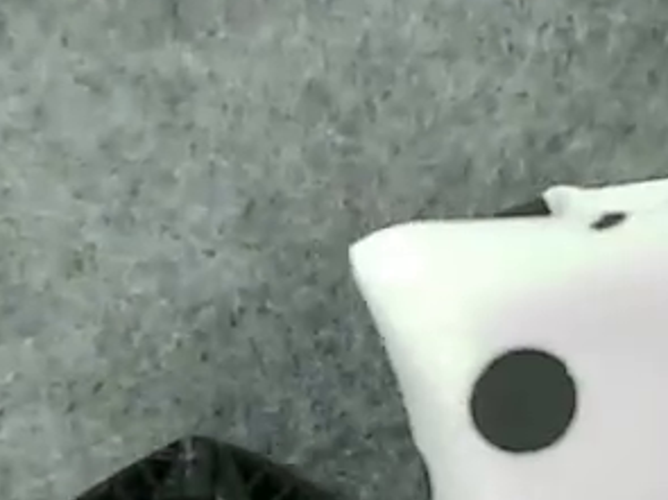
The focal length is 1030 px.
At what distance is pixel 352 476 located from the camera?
4.98 inches

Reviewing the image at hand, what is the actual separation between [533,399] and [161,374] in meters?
0.044

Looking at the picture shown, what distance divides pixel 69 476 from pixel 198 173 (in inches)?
1.59

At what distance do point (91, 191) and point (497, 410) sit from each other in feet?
0.180

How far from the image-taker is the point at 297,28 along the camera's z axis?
12.9 centimetres

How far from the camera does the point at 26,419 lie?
0.123 meters

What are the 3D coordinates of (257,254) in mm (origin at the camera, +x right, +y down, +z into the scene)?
(-9, 1, 127)

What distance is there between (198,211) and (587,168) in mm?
48

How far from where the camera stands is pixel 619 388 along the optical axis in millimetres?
116

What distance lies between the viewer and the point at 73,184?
0.125 m

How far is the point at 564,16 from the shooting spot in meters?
0.132

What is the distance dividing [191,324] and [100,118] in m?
0.028

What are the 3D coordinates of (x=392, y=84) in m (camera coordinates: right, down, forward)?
(0.007, -0.020, 0.130)

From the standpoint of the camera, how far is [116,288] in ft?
0.410

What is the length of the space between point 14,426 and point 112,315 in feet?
0.059

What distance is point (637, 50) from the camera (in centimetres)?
13.2

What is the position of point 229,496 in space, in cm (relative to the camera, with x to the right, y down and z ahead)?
(-1.1, 2.7, 11.1)

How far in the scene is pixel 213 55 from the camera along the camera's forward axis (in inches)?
5.04
